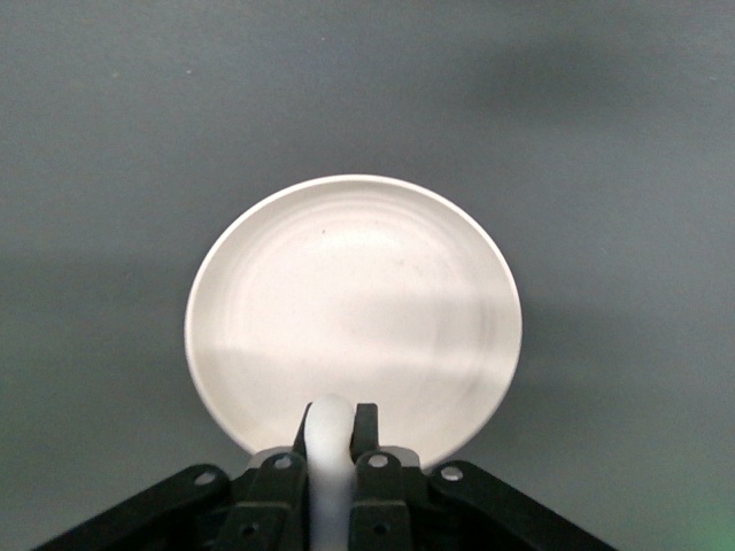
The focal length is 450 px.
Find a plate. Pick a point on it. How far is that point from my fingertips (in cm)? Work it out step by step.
Where the fingertips would meet: pixel (343, 448), depth ≈ 16.4 cm
Plate: pixel (356, 287), depth ≈ 28.1 cm
Forward = object depth − fingertip depth = 28.1 − 16.4 = 11.7 cm
Right of the fingertips ≈ 0.1 cm
Down from the fingertips ≈ -5.8 cm
Total distance = √(forward² + right² + down²) = √(11.7² + 0.1² + (-5.8)²) = 13.1 cm
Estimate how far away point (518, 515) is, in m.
0.095
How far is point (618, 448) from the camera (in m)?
0.335
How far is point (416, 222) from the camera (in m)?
0.266
